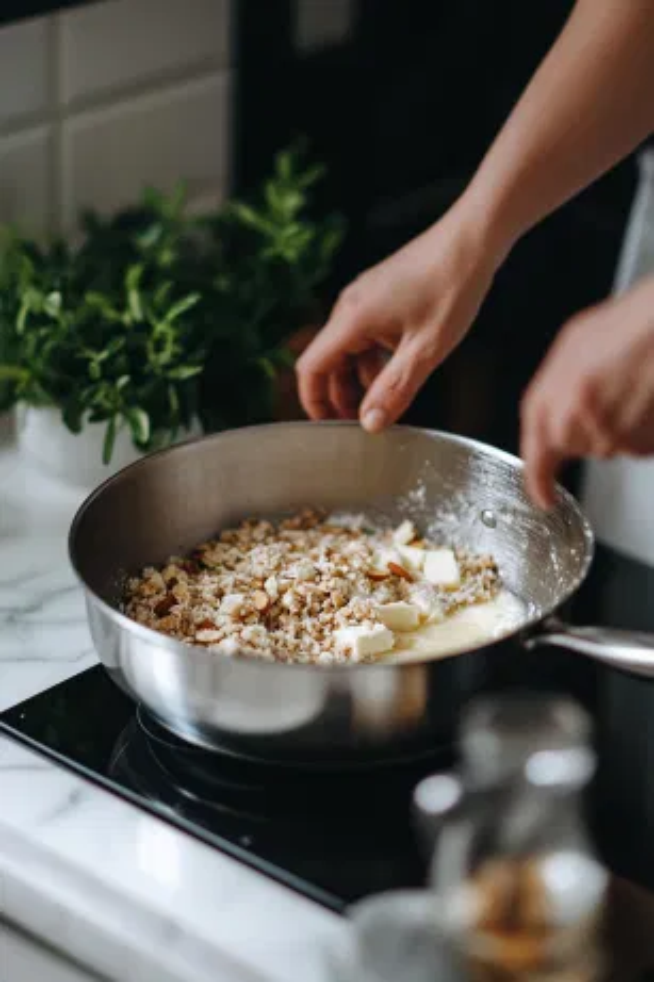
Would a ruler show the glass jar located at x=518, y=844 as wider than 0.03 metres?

yes

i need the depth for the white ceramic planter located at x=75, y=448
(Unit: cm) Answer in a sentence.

Measured from the camera, the white ceramic planter located at x=75, y=448 is 146.3 centimetres away.

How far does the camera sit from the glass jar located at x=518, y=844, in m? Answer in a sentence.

Along the camera's viewing axis, the glass jar located at x=518, y=844 is 1.052 metres out.

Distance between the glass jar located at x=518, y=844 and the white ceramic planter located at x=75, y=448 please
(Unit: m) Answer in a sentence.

The 3D distance between the glass jar located at x=518, y=844 and the white ceramic planter located at x=75, y=448 comes to 0.501 metres.

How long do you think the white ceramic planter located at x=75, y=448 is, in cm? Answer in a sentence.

At full length, the white ceramic planter located at x=75, y=448 measures close to 10.6 centimetres.

